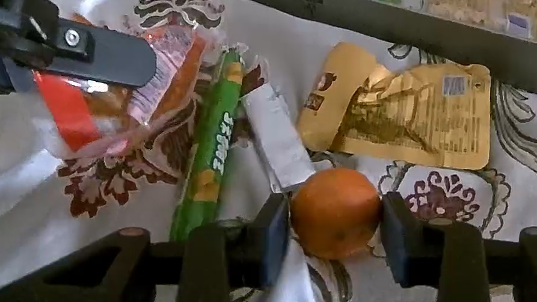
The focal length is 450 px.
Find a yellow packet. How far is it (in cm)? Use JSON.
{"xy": [429, 114], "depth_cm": 23.1}
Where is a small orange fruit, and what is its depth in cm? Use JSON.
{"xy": [335, 209], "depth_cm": 12.5}
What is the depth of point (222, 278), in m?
0.070
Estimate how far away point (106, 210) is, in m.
0.185
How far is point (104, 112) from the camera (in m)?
0.137
